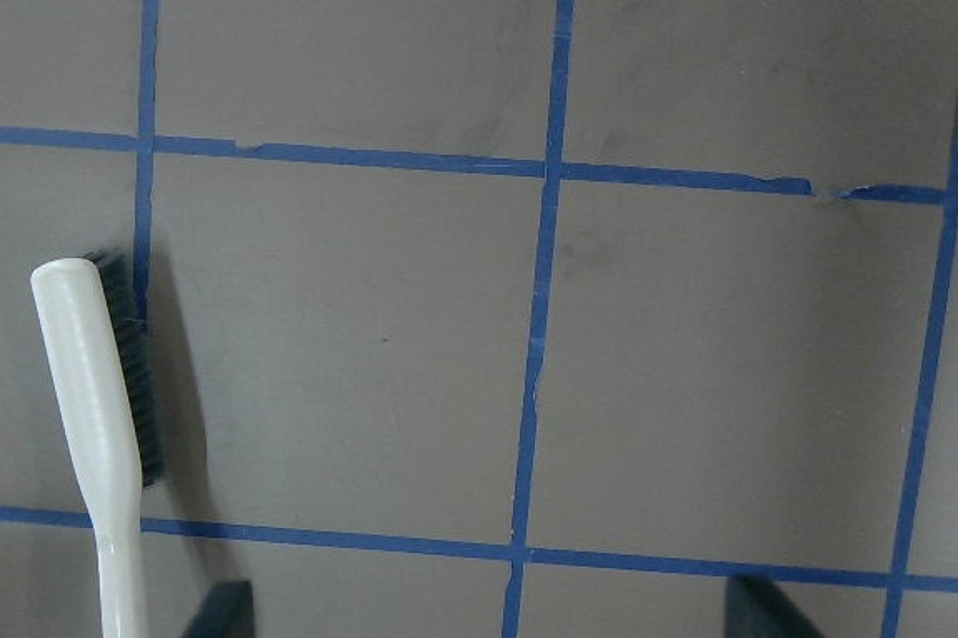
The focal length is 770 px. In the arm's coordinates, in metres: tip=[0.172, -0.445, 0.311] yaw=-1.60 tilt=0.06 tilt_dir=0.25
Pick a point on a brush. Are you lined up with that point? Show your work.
Brush: at (89, 323)
Where the gripper would land: (461, 387)
Offset right in the image: about -0.202 m
Offset up in the image: about 0.047 m
Image right, in the arm's axes = (cos(yaw), sin(yaw)) = (cos(-1.60), sin(-1.60)) = (-0.029, -1.000)
Image up, in the arm's axes = (-sin(yaw), cos(yaw)) = (1.000, -0.029)
Move = offset right * image right + offset up * image up = -0.202 * (-0.029, -1.000) + 0.047 * (1.000, -0.029) = (0.053, 0.201) m
Goal = tip + move = (0.172, -0.445) + (0.053, 0.201) = (0.225, -0.244) m
Distance to move = sqrt(0.053^2 + 0.201^2) = 0.208 m
Lined up (within 0.02 m)? 0.208 >= 0.02, so no
